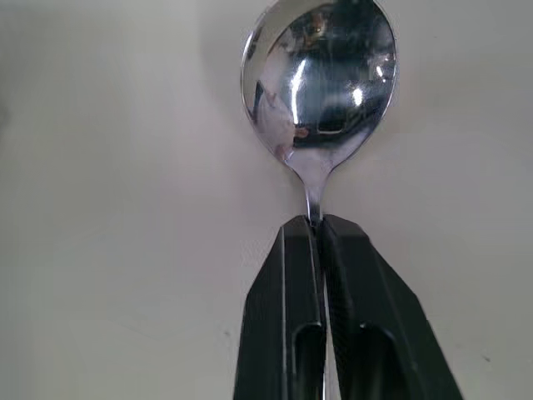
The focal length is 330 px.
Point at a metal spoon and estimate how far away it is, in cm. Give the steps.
Location: (321, 83)
Opposite edges: (247, 39), (373, 130)
Apparent size = sqrt((373 - 247)^2 + (130 - 39)^2) = 155 px
True size: about 4.6 cm
Depth = focal length * true size / apparent size = 330 * 4.6 / 155 = 9.8 cm
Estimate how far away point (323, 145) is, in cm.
9.8
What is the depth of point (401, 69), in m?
0.104
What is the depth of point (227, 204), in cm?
11.2
